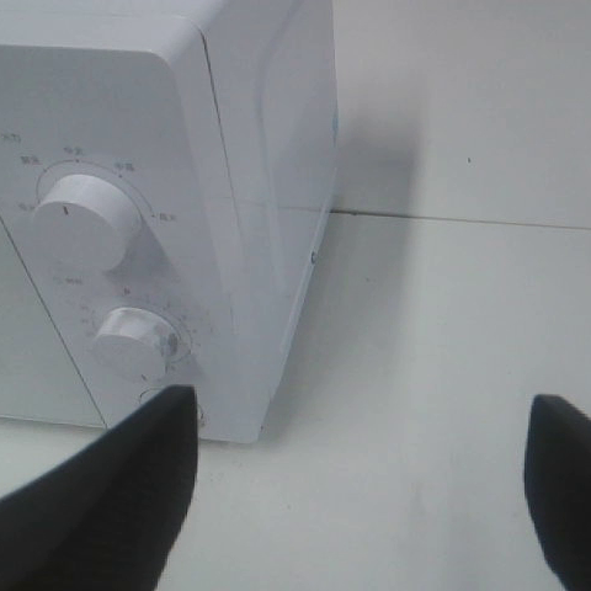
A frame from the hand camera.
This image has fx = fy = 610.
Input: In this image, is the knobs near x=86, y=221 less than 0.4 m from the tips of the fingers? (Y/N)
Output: Y
